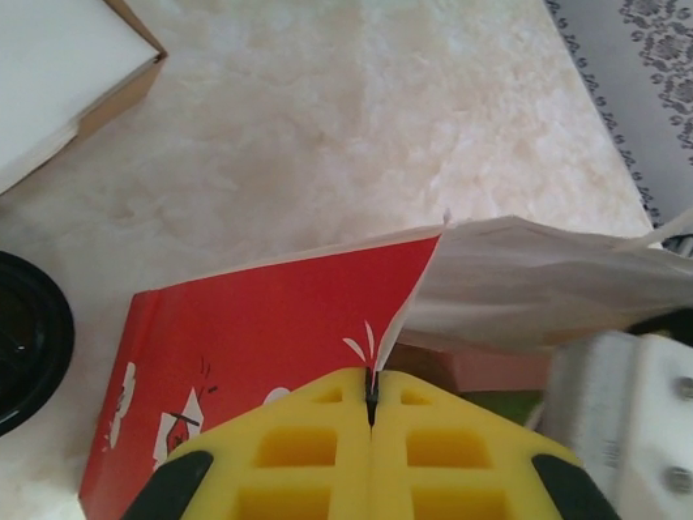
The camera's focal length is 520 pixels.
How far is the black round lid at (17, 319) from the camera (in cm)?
24.3
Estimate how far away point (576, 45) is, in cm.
69.7
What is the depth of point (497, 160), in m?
0.512
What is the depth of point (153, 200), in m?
0.322
